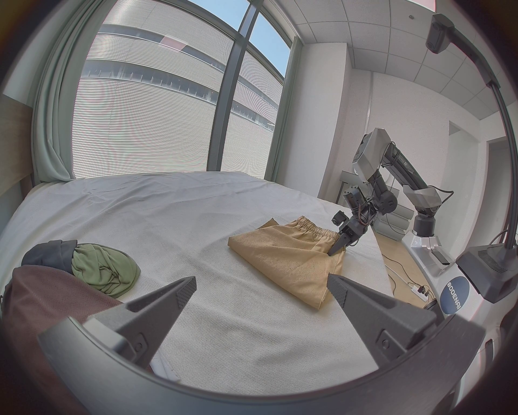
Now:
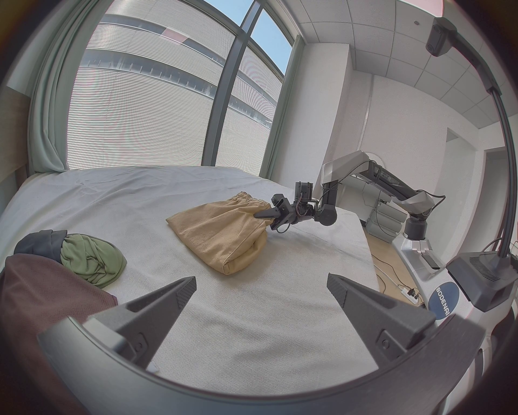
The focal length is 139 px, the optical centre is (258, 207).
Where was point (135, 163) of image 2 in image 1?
[141, 170]
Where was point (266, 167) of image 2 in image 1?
[271, 170]
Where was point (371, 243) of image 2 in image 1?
[380, 242]
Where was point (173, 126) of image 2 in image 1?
[178, 133]
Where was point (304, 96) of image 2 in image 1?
[305, 98]
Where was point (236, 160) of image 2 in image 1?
[241, 164]
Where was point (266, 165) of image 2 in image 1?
[270, 168]
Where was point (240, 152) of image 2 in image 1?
[244, 156]
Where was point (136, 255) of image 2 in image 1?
[149, 263]
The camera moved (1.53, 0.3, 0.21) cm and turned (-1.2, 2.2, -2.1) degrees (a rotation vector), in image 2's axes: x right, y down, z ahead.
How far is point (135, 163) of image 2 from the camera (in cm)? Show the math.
In image 1: (141, 170)
Lens distortion: too large to triangulate
Depth by eye ≈ 85.0 cm
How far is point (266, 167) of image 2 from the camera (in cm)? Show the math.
In image 1: (271, 170)
Lens distortion: small
Without the rotation = (271, 170) rotated by (1.2, -2.2, 2.1) degrees = (267, 167)
Parallax in x = 267 - 266 = 1 px, too small to triangulate
Depth by eye ≈ 207.5 cm
